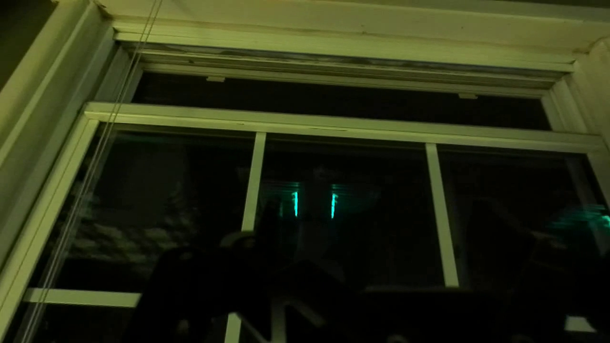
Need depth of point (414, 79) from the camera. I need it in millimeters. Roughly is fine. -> Measured from the camera, point (414, 79) is 645 millimeters away.
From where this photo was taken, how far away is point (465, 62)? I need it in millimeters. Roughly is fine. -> Point (465, 62) has a depth from the camera of 612 millimeters.
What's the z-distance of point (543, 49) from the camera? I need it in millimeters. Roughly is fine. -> The distance from the camera to point (543, 49) comes out to 613 millimeters.
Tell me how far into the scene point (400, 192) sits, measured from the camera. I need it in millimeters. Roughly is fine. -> The picture puts point (400, 192) at a depth of 556 millimeters.
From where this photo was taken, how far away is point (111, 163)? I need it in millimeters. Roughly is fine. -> The distance from the camera to point (111, 163) is 556 millimeters.
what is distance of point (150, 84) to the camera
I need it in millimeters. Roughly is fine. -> From the lens, point (150, 84) is about 638 millimeters away.
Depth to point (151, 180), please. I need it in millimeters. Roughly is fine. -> Point (151, 180) is at a depth of 547 millimeters.
